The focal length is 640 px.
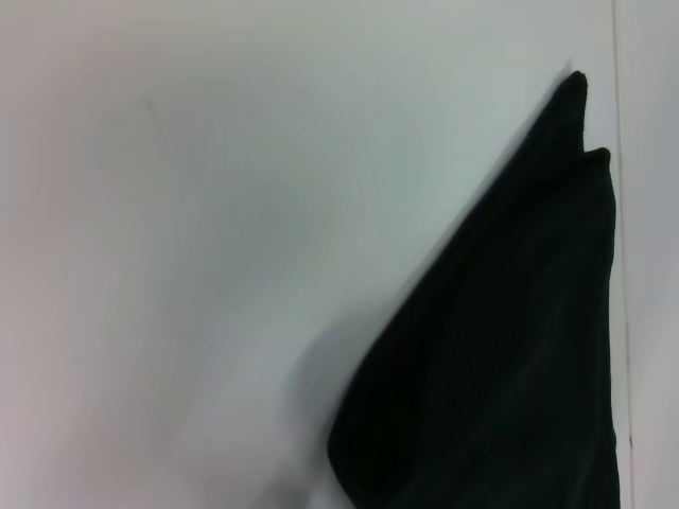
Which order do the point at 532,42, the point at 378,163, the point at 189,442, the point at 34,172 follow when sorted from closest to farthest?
the point at 34,172, the point at 189,442, the point at 378,163, the point at 532,42

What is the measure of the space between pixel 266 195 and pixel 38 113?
58mm

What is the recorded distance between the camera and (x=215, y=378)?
0.494 ft

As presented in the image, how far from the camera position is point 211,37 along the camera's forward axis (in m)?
0.133

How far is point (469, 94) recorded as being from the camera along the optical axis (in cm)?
22.5

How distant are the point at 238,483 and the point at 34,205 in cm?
8.9

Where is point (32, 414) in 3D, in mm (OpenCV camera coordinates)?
(-53, 28, 115)

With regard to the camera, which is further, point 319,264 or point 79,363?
point 319,264

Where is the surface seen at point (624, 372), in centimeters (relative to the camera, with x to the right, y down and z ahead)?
(21.0, 8.3, 46.9)

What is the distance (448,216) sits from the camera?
0.747ft

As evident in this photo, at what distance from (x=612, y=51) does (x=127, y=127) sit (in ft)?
0.934

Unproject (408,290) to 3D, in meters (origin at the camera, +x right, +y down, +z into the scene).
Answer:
(0.025, 0.011, 0.214)

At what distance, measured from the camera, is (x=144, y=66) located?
0.122m

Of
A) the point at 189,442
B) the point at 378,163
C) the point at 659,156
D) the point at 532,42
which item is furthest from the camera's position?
the point at 659,156

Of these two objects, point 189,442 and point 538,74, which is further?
point 538,74

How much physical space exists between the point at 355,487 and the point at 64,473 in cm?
10.1

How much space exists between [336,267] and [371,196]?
24 millimetres

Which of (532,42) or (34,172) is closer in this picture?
(34,172)

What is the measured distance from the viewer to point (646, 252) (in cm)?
45.5

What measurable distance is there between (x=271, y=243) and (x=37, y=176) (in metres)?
0.061

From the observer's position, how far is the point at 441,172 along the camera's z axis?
8.62 inches

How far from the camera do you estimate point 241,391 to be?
158 mm

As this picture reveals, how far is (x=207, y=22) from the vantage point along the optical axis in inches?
5.17
